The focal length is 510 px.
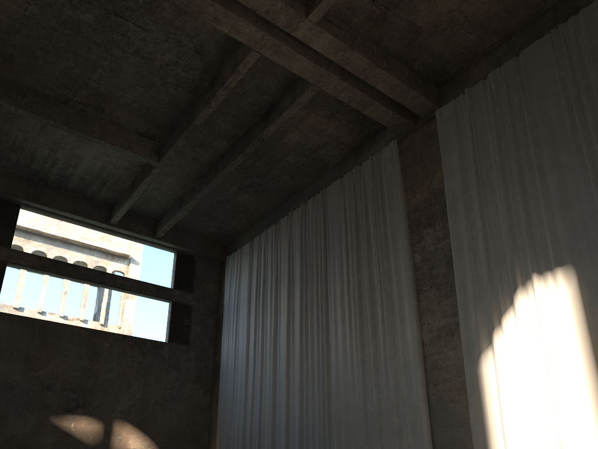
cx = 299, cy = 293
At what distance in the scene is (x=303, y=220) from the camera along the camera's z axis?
13.8m

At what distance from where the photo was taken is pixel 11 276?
38957 millimetres

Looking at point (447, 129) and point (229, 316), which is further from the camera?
point (229, 316)

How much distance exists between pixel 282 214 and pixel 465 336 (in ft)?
25.5

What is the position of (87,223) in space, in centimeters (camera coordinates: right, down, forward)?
(-616, -204, 1493)

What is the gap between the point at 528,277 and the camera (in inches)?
323

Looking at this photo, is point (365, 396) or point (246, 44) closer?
point (246, 44)

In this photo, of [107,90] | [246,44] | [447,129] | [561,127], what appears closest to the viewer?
[561,127]

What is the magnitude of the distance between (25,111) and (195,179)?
4.46m

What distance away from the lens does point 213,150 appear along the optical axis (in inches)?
512

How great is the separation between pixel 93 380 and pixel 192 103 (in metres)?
7.85

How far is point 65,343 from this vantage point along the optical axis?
1392 cm

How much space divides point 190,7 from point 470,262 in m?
6.50

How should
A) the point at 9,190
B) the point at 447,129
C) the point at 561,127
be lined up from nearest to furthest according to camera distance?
the point at 561,127 < the point at 447,129 < the point at 9,190

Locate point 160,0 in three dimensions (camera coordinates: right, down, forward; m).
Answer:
(-2.45, -5.20, 9.11)

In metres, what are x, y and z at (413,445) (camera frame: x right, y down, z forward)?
(2.06, 2.73, 9.22)

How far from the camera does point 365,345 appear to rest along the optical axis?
1087 centimetres

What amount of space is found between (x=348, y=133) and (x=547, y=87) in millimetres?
4801

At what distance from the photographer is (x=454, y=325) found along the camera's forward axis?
9.33 m

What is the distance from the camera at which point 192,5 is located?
859 centimetres

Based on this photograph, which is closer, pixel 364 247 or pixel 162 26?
pixel 162 26

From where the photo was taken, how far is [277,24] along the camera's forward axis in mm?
8935

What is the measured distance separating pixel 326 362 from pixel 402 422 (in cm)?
258
